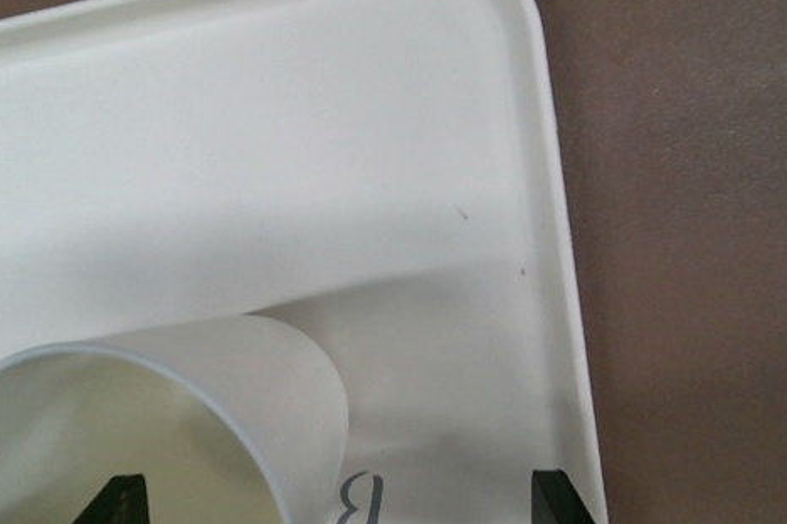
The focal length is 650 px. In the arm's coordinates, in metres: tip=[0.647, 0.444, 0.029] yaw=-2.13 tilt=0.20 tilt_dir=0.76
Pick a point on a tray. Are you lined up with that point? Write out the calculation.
Tray: at (305, 138)
Where the gripper would land: (339, 482)
Error right in the picture ≈ -0.016 m
Error up in the picture ≈ 0.089 m
Picture right, in the arm's axes = (cos(yaw), sin(yaw)) = (cos(-2.13), sin(-2.13)) = (-0.531, -0.848)
Picture up, in the arm's axes = (-sin(yaw), cos(yaw)) = (0.848, -0.531)
Move = error right × picture right + error up × picture up = -0.016 × (-0.531, -0.848) + 0.089 × (0.848, -0.531) = (0.084, -0.034) m
Goal = tip + move = (0.647, 0.444) + (0.084, -0.034) = (0.731, 0.410) m
Distance to move = √(0.084² + (-0.034)²) = 0.091 m
Lined up (within 0.02 m)? 0.091 ≥ 0.02, so no
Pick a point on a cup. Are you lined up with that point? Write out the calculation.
Cup: at (227, 410)
Where the gripper would land: (339, 482)
Error right in the picture ≈ -0.007 m
Error up in the picture ≈ 0.034 m
Picture right, in the arm's axes = (cos(yaw), sin(yaw)) = (cos(-2.13), sin(-2.13)) = (-0.531, -0.848)
Picture up, in the arm's axes = (-sin(yaw), cos(yaw)) = (0.848, -0.531)
Move = error right × picture right + error up × picture up = -0.007 × (-0.531, -0.848) + 0.034 × (0.848, -0.531) = (0.033, -0.012) m
Goal = tip + move = (0.647, 0.444) + (0.033, -0.012) = (0.680, 0.432) m
Distance to move = √(0.033² + (-0.012)²) = 0.035 m
Lined up (within 0.02 m)? 0.035 ≥ 0.02, so no
